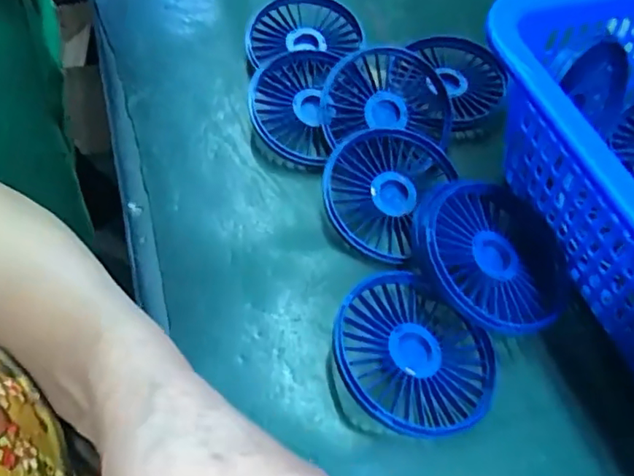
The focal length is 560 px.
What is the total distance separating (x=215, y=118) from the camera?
0.388 metres

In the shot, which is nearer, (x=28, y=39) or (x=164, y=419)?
(x=164, y=419)

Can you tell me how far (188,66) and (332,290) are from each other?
0.214 metres

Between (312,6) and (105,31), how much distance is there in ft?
0.525

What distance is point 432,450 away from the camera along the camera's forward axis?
287 millimetres

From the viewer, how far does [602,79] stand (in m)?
0.350

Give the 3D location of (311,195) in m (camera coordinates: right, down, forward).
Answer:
(-0.003, -0.027, 0.359)

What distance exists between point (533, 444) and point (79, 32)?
1069 mm

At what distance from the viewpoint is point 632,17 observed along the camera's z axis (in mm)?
337

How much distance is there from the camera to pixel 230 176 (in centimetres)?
36.9

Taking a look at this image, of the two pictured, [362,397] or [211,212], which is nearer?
[362,397]

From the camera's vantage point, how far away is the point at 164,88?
40.2cm

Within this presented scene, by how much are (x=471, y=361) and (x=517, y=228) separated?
0.092 m

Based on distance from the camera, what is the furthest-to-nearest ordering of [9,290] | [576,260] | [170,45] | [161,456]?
[170,45] → [576,260] → [9,290] → [161,456]

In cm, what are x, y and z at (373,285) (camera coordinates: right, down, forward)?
(3.1, 2.7, 31.4)

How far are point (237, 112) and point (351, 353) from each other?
19.3 cm

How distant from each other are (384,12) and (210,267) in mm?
292

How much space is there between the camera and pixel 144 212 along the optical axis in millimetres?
349

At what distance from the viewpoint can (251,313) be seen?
315 mm

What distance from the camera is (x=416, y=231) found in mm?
327

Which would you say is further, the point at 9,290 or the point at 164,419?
the point at 9,290

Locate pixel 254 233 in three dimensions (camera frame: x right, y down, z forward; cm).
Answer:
(-3.9, -0.3, 34.5)

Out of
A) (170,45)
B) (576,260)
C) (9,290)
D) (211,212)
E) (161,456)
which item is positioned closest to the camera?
(161,456)
